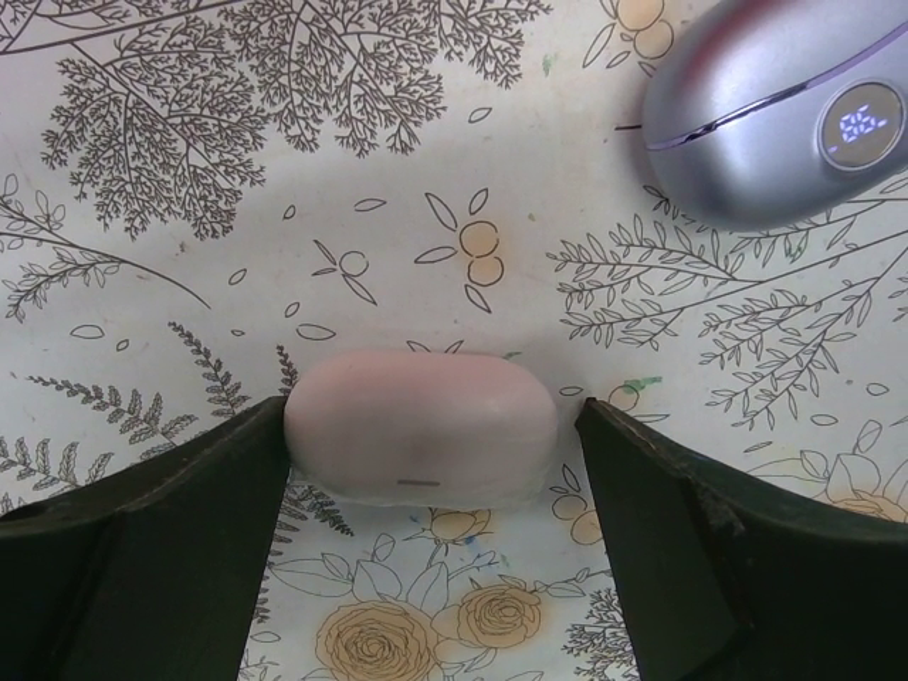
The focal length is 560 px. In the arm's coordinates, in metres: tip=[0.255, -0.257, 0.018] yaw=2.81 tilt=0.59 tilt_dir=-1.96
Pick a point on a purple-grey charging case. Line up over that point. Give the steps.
Purple-grey charging case: pixel (788, 121)
Spot straight below the gripper: (437, 412)
Gap right in the picture ≈ 0.064 m
Gap up in the picture ≈ 0.072 m
Picture right, in the arm's axes = (cos(yaw), sin(yaw)) = (cos(2.81), sin(2.81)) = (-0.946, 0.326)
Picture up, in the arm's axes = (-sin(yaw), cos(yaw)) = (-0.326, -0.946)
Move = gap right * picture right + gap up * picture up = 0.064 * (-0.946, 0.326) + 0.072 * (-0.326, -0.946) = (-0.084, -0.047) m
New position = tip + move = (0.255, -0.257) + (-0.084, -0.047) = (0.171, -0.304) m
Distance to move = sqrt((-0.084)^2 + (-0.047)^2) = 0.096 m
Lined up to begin with (within 0.02 m)? 0.096 >= 0.02, so no
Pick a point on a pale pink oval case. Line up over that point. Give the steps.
Pale pink oval case: pixel (419, 426)
Spot straight below the gripper: (437, 412)
Gap right in the picture ≈ -0.004 m
Gap up in the picture ≈ 0.006 m (as if seen from straight overhead; perspective puts the point's pixel below the landing spot)
Picture right, in the arm's axes = (cos(yaw), sin(yaw)) = (cos(2.81), sin(2.81)) = (-0.946, 0.326)
Picture up, in the arm's axes = (-sin(yaw), cos(yaw)) = (-0.326, -0.946)
Move = gap right * picture right + gap up * picture up = -0.004 * (-0.946, 0.326) + 0.006 * (-0.326, -0.946) = (0.002, -0.007) m
New position = tip + move = (0.255, -0.257) + (0.002, -0.007) = (0.257, -0.264) m
Distance to move = sqrt(0.002^2 + (-0.007)^2) = 0.007 m
Lined up to begin with (within 0.02 m)? 0.007 < 0.02, so yes
